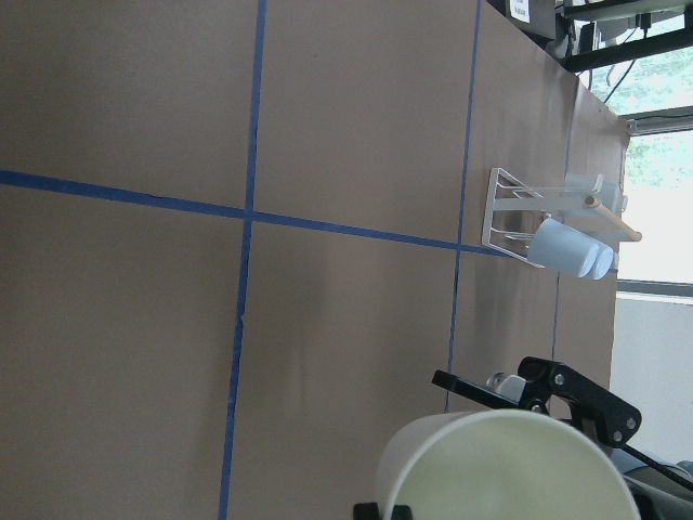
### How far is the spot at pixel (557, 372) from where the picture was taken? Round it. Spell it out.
forty centimetres

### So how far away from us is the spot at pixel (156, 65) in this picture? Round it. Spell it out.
forty-three centimetres

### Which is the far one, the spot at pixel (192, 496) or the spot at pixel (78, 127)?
the spot at pixel (192, 496)

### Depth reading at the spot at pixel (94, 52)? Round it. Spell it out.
thirty-nine centimetres

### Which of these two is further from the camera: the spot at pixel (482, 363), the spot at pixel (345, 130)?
the spot at pixel (482, 363)

